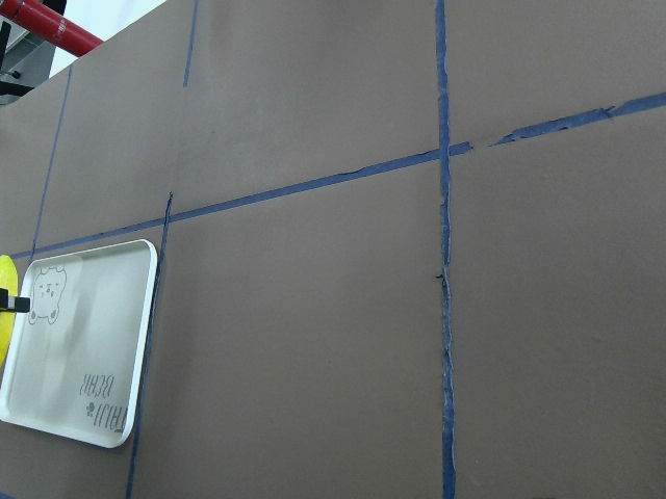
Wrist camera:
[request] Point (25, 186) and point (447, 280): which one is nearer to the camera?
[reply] point (447, 280)
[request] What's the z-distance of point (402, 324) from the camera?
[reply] 411 mm
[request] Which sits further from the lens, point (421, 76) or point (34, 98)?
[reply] point (34, 98)
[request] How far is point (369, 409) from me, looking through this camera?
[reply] 410 mm
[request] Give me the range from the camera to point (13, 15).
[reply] 1003 mm
